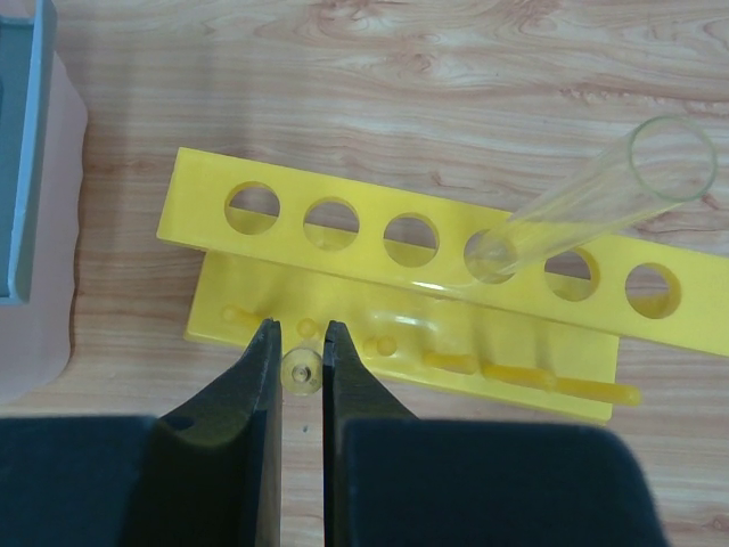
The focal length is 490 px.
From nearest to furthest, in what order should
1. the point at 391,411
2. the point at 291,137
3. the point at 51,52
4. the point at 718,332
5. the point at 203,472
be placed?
the point at 203,472 < the point at 391,411 < the point at 51,52 < the point at 718,332 < the point at 291,137

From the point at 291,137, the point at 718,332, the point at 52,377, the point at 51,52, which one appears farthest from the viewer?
the point at 291,137

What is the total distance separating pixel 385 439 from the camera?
0.034 metres

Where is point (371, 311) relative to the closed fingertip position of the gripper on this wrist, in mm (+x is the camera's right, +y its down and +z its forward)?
(21, 2, 115)

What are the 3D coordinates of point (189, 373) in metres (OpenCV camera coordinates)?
(-0.097, 0.055, 0.264)

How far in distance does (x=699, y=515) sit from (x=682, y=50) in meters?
0.273

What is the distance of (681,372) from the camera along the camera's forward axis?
287mm

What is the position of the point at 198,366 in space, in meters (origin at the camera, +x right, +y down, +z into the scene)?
(-0.092, 0.051, 0.265)

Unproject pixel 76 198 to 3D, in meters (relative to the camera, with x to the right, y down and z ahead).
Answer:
(-0.164, -0.042, 0.265)

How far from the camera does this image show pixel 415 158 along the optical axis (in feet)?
0.964

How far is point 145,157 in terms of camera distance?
28.0cm

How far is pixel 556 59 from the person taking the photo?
0.311 metres

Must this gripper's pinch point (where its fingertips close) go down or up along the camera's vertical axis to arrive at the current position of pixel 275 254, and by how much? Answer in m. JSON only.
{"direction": "up", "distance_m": 0.026}

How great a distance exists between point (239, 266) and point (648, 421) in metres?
0.240

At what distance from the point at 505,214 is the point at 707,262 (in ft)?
0.264

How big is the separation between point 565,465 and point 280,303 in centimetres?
23.3

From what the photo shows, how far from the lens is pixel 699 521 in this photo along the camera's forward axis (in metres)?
0.275

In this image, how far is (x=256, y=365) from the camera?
0.104 metres

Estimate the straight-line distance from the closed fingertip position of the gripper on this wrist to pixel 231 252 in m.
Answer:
0.056

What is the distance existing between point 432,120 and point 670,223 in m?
0.153

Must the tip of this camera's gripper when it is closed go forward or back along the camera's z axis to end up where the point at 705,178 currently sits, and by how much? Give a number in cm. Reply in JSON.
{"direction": "back", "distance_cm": 3.6}

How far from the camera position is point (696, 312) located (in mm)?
196

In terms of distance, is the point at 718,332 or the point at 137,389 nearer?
the point at 718,332

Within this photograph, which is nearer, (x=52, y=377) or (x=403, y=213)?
(x=403, y=213)

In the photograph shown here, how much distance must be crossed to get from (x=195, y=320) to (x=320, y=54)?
0.584ft

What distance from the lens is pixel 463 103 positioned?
30.2 cm

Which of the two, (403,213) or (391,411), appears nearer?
(391,411)
